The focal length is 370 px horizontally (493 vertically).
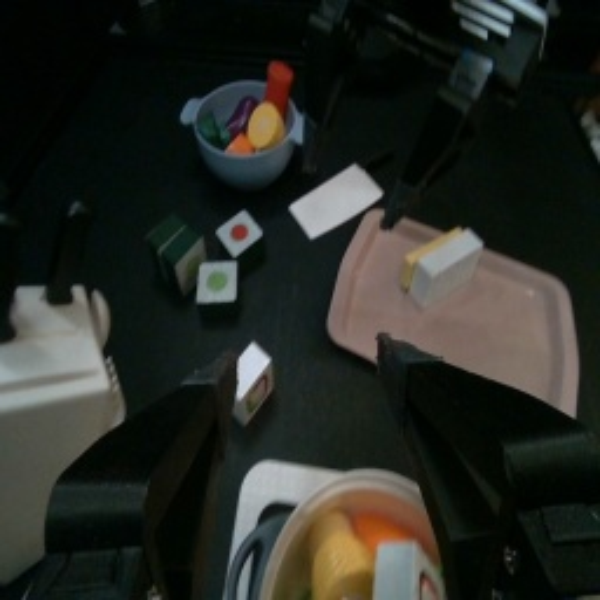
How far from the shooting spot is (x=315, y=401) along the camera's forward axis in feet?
1.011

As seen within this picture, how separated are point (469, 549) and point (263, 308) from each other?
267 mm

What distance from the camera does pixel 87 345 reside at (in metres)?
0.213

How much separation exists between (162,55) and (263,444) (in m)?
0.505

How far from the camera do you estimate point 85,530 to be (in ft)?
0.225

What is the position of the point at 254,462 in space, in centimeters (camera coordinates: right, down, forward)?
(-3.6, 9.3, 28.4)

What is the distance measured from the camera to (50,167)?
1.451ft

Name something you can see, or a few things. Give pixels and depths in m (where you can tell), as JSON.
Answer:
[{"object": "white card", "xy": [336, 202], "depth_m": 0.420}, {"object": "fruit bowl", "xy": [244, 123]}]

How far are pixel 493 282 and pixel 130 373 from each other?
0.353 metres

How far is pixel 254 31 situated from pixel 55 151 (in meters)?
0.340

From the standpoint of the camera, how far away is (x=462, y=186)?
0.440 meters

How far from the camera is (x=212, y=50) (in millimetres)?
572

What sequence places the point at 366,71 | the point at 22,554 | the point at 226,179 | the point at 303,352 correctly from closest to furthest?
1. the point at 22,554
2. the point at 303,352
3. the point at 226,179
4. the point at 366,71

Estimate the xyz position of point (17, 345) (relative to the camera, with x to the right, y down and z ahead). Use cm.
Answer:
(-15.0, 1.7, 19.3)

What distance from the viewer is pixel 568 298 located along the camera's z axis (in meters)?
0.352

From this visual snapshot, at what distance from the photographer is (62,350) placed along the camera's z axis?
0.666 feet

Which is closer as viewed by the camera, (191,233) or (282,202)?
(191,233)
